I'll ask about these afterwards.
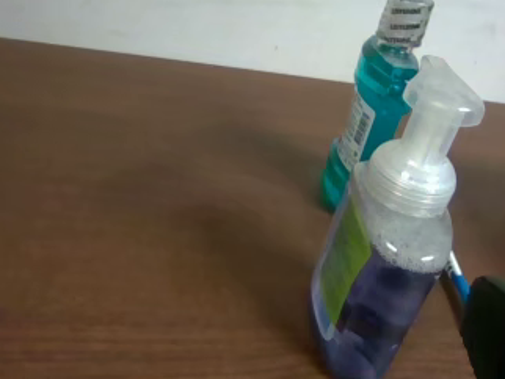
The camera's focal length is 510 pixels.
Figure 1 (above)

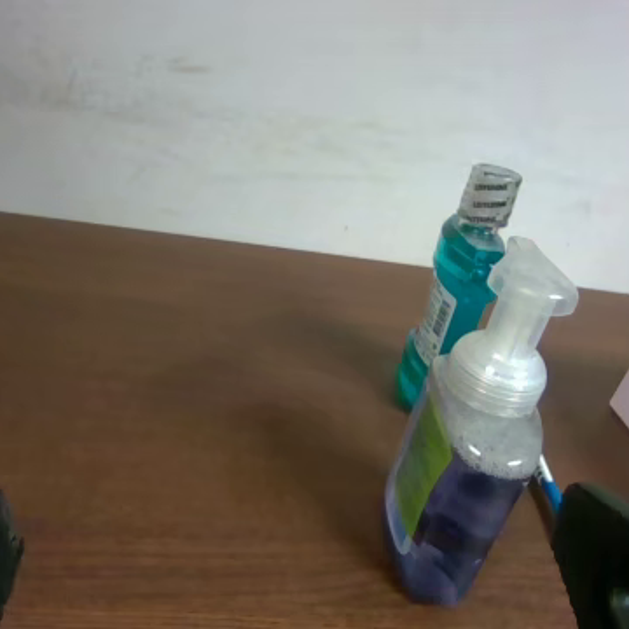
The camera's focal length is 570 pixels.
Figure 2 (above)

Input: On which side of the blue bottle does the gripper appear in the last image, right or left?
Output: left
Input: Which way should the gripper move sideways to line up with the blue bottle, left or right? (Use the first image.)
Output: right
